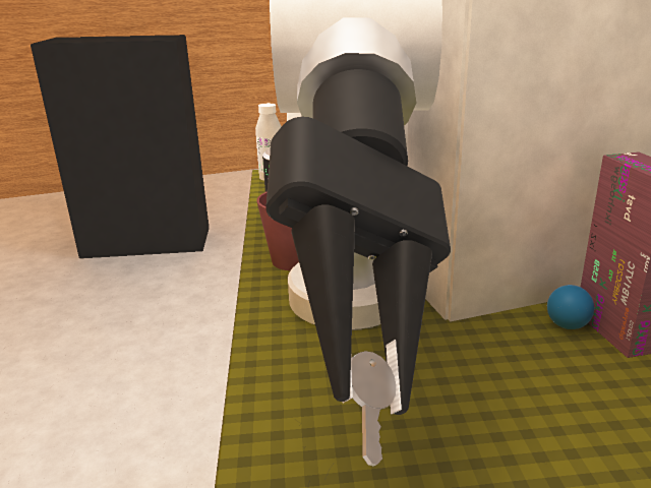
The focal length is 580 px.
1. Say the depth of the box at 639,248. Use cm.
about 51.4 cm
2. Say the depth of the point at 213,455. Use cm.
about 139.9 cm
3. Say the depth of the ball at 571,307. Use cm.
about 57.1 cm
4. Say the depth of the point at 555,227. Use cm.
about 60.9 cm
